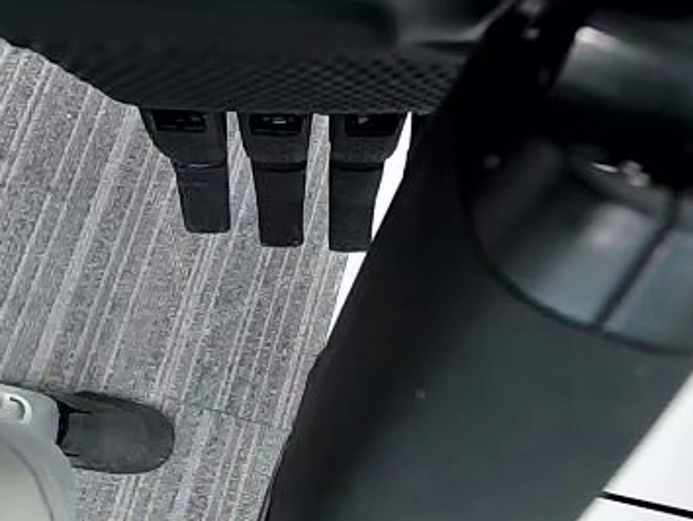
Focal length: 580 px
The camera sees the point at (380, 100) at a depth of 84 millimeters.
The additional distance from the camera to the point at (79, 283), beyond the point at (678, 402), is 300 millimeters.
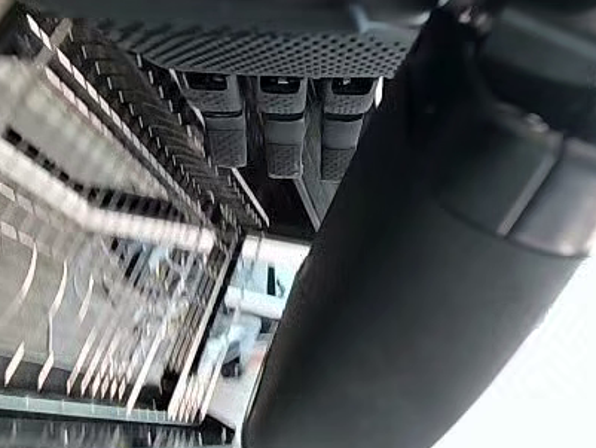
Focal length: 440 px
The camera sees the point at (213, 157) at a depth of 167 millimeters.
